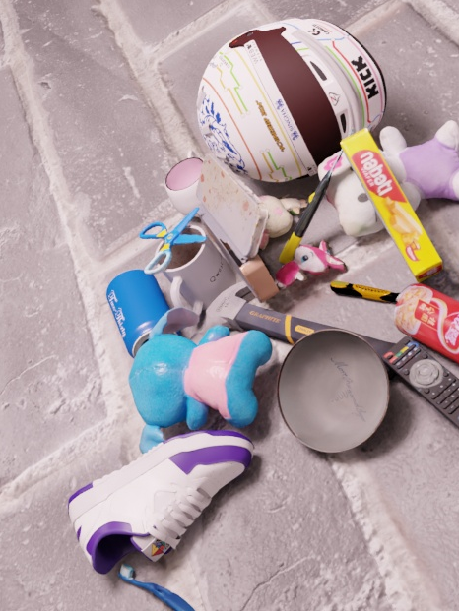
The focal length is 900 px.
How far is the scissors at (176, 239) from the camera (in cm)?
129.2
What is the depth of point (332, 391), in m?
1.06
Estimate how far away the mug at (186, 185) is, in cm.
146.3
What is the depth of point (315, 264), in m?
1.23
